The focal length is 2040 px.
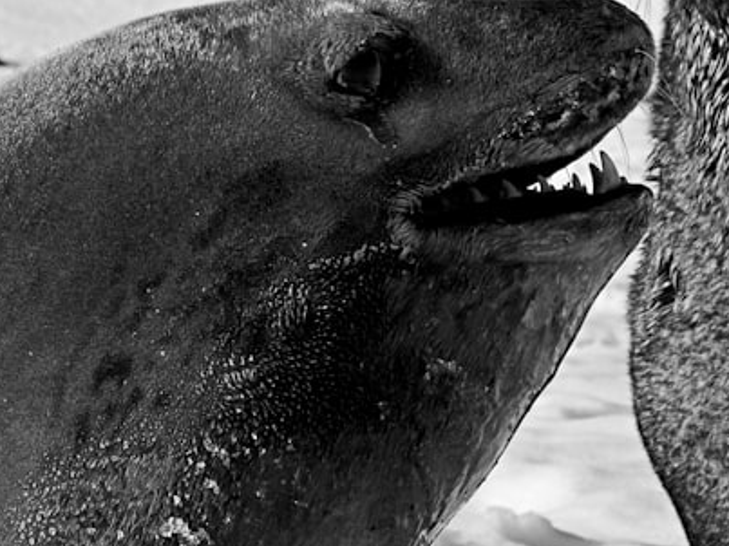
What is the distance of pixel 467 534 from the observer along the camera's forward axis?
4970 mm

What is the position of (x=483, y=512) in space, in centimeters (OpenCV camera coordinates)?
(30, 60, 519)

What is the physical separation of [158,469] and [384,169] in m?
0.42

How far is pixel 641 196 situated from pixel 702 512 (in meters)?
1.92

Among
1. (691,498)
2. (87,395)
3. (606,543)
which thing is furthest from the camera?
(606,543)

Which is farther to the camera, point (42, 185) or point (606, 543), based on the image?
point (606, 543)

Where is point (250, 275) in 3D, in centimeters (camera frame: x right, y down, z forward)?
(-12, 0, 215)

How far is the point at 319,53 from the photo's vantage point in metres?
2.31

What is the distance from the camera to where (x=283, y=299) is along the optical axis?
7.04 feet

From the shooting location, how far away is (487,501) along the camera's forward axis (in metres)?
5.54

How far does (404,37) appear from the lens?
7.63 ft

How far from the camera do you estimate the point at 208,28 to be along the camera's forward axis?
7.72ft

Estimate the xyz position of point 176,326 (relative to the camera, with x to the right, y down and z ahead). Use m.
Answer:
(-0.20, 0.06, 2.12)

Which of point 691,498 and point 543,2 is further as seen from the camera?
point 691,498

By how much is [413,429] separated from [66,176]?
47 centimetres

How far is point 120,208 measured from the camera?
218cm

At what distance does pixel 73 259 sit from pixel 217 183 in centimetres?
18

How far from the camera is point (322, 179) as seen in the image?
87.1 inches

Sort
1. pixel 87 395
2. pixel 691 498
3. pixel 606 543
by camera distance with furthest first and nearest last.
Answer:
pixel 606 543, pixel 691 498, pixel 87 395

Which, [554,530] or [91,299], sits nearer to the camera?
[91,299]

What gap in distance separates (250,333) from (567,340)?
1.40 feet

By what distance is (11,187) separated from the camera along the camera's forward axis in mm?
2213

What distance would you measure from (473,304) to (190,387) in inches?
12.7
